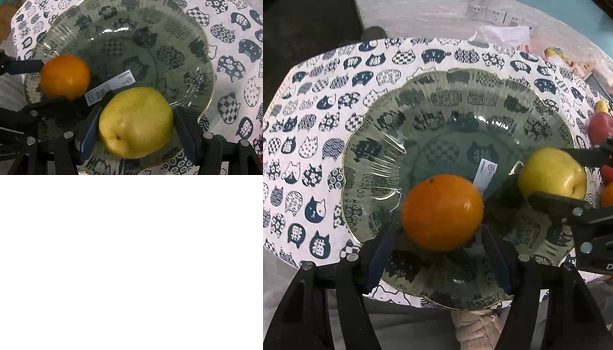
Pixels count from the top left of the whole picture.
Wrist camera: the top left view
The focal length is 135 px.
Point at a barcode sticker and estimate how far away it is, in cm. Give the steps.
Location: (108, 90)
Edge pixels: (85, 99), (133, 75)
Size in pixels = sqrt((133 - 85)^2 + (99 - 75)^2) = 54 px
Physical size ≈ 7.6 cm
Distance from the camera = focal length * physical size / size in pixels = 135 * 7.6 / 54 = 19.0 cm
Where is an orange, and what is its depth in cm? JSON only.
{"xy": [65, 77], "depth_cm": 13.6}
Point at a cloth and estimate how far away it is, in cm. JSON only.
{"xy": [242, 42], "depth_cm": 15.3}
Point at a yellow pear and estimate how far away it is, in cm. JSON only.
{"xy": [136, 122], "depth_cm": 8.7}
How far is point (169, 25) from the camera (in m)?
0.190
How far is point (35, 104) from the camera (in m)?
0.096
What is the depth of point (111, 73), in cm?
19.2
